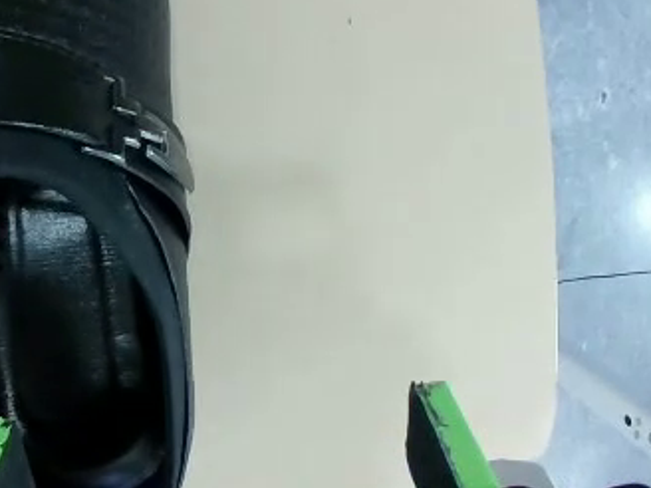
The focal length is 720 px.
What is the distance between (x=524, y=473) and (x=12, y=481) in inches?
3.58

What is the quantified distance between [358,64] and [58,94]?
0.131 metres

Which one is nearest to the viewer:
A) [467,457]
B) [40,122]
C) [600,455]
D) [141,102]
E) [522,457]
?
[467,457]

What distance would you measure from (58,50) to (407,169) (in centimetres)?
15.0

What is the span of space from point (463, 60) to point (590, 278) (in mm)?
1295

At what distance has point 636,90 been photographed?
4.438 ft

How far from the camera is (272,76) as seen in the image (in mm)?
242

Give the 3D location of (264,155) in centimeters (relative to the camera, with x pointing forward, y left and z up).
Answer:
(24.9, 2.1, 3.1)

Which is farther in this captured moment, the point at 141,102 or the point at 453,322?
the point at 453,322

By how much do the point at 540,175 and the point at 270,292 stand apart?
120 mm

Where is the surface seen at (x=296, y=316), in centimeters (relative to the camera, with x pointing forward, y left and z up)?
(27.2, 1.1, -2.7)

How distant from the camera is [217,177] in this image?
24.6cm

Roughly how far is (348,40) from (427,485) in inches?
6.55

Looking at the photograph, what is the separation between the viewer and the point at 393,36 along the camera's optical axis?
251 millimetres

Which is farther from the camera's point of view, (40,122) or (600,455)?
(600,455)

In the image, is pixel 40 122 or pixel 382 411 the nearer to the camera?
pixel 40 122

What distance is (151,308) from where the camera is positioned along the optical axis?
16.4 cm

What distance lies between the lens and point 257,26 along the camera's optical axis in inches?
9.23

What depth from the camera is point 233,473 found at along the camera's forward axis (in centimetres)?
28.6

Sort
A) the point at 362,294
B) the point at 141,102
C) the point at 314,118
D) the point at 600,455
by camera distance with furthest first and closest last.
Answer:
the point at 600,455 > the point at 362,294 > the point at 314,118 > the point at 141,102

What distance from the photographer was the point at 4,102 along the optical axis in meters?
0.133

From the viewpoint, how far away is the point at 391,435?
0.305m

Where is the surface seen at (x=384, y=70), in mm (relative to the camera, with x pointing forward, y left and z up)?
(254, -22, 62)
